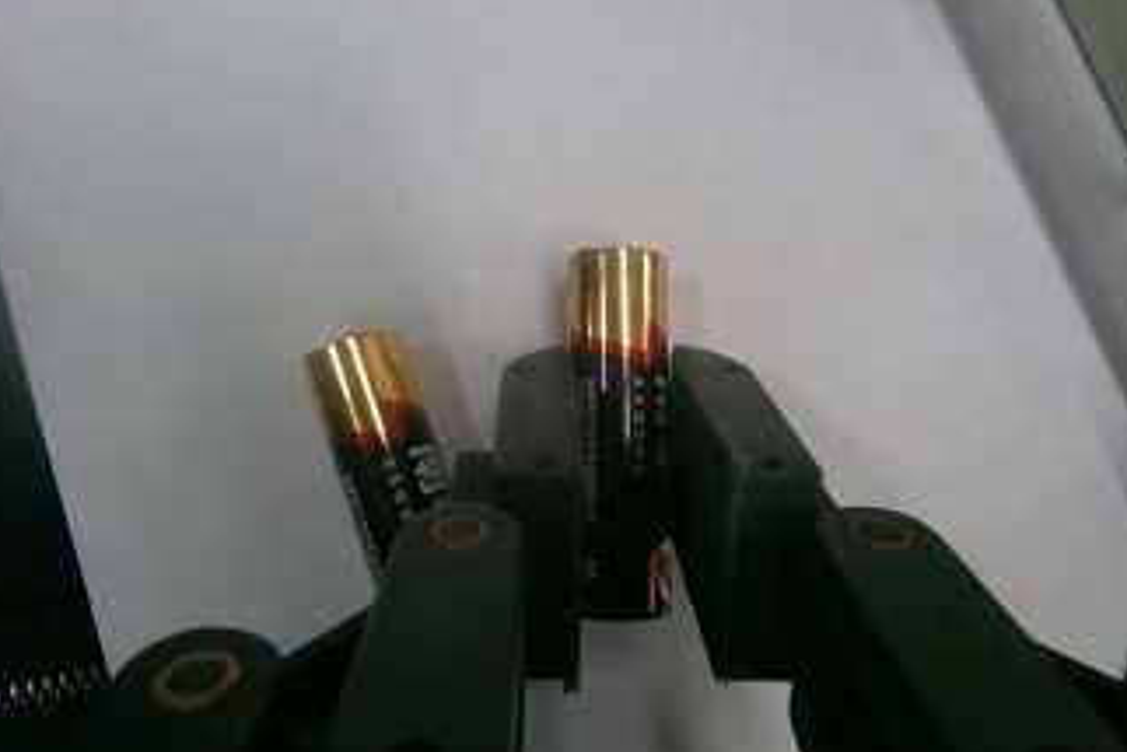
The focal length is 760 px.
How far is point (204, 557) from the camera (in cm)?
11.3
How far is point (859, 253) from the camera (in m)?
0.114
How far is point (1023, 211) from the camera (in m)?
0.114
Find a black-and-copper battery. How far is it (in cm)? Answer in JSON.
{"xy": [617, 274], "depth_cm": 9.1}
